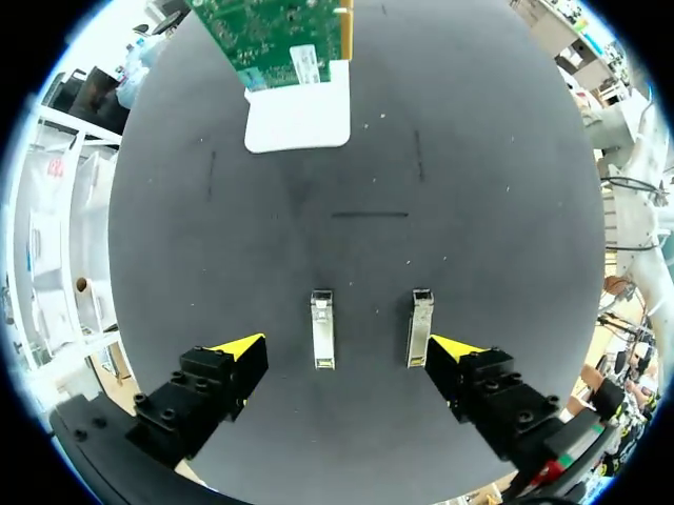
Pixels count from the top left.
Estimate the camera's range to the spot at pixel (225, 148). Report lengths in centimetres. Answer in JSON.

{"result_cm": 14.7}

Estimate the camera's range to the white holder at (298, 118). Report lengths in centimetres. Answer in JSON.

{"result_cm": 14.2}

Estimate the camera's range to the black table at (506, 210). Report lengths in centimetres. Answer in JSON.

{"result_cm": 14.9}

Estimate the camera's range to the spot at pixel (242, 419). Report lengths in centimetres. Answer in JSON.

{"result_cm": 16.1}

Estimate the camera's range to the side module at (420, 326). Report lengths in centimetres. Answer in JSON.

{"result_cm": 14.7}

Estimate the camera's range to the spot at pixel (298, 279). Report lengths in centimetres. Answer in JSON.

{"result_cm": 15.3}

